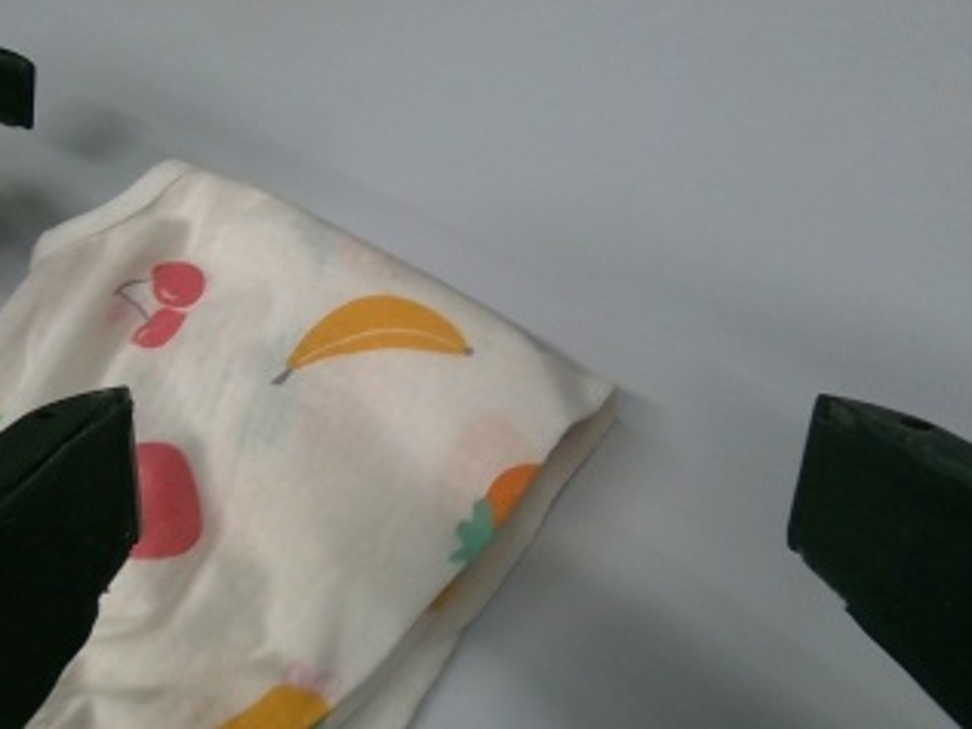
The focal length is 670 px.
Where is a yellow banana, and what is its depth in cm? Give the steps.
Position in the image: (370, 330)
Endpoints: (374, 295), (378, 348)
Apparent span = √((378 − 374)² + (348 − 295)²) = 53 px
Actual span ≈ 1.3 cm
Distance from the camera = focal length × actual span / apparent span = 670 × 1.3 / 53 = 16.4 cm
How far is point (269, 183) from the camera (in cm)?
22.5
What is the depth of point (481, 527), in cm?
12.5
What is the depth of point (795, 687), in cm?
11.1
